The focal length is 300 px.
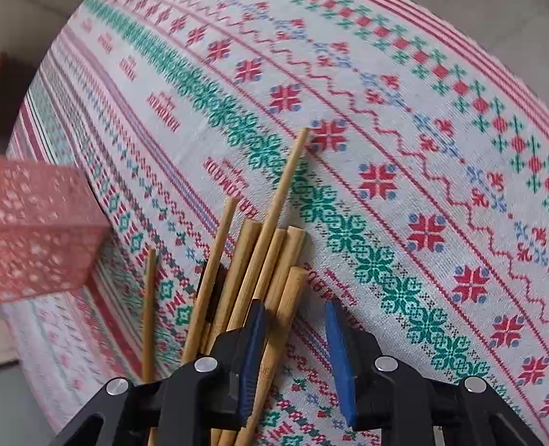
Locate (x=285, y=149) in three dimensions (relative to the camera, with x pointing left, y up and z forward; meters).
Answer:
(-0.005, 0.033, 0.131)

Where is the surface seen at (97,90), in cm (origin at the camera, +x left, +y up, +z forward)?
(15.3, 11.4, 20.1)

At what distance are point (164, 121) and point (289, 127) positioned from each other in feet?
0.27

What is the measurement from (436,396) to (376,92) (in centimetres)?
11.8

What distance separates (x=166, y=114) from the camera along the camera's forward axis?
0.530 feet

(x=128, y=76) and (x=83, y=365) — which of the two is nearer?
(x=128, y=76)

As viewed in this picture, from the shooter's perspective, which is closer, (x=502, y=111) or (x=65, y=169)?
(x=502, y=111)

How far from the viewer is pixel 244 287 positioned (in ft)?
0.42

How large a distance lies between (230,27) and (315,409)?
214mm

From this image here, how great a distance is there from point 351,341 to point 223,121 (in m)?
0.12

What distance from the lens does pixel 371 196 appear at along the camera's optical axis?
0.379 feet

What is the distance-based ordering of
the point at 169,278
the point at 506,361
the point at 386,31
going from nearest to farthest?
the point at 506,361 → the point at 386,31 → the point at 169,278

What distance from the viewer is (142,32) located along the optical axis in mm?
185

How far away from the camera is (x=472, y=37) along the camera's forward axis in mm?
97

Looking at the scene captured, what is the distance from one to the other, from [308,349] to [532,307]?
0.339 ft

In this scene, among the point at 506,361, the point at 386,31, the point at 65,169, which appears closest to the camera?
the point at 506,361

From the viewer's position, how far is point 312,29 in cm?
12.7

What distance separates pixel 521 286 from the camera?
0.286ft

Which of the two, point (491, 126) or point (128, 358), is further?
point (128, 358)

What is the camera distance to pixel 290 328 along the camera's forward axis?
129mm

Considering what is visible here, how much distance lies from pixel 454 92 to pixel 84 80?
0.29 m

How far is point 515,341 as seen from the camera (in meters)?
0.09

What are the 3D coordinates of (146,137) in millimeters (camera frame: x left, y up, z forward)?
(81, 54, 168)
